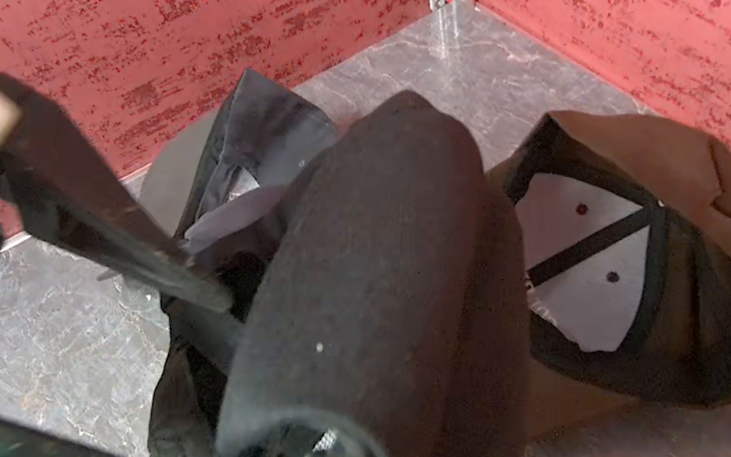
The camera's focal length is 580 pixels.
[INFO] farther from viewpoint the spot at pixel <678, 191> vs the spot at pixel <169, 269>: the spot at pixel <678, 191>
[INFO] the spot at pixel <80, 48> or the spot at pixel <688, 49> farther away: the spot at pixel <80, 48>
[INFO] the spot at pixel <708, 201> depth (from camera): 341 mm
